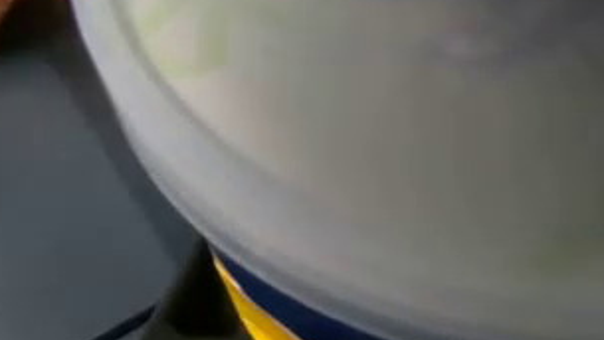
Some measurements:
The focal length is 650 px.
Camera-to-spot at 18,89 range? 14.3 inches
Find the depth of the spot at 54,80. 14.5 inches
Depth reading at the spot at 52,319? 11.2 inches
